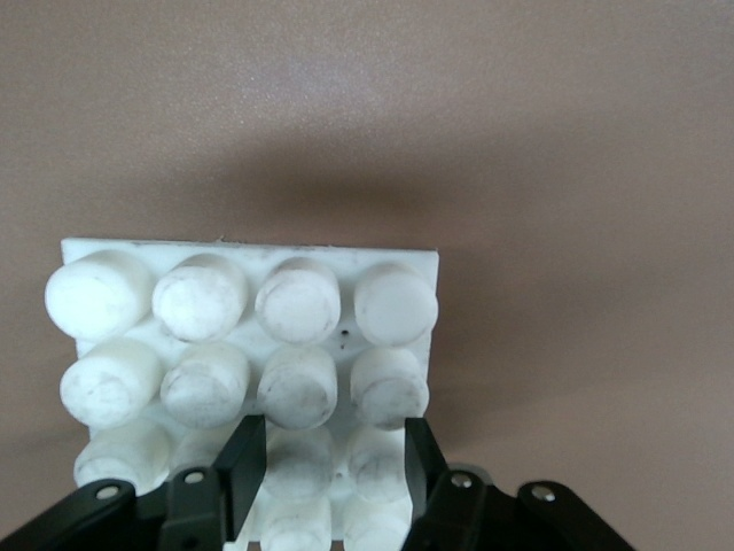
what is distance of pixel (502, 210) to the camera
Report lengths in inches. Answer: About 6.3 in
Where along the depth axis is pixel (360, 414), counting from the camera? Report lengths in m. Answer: About 0.156 m
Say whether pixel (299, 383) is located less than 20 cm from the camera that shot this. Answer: Yes
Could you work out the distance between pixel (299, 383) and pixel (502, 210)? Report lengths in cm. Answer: About 9.4 cm
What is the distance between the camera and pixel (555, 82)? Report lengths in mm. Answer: About 149 mm
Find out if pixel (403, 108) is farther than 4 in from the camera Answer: Yes
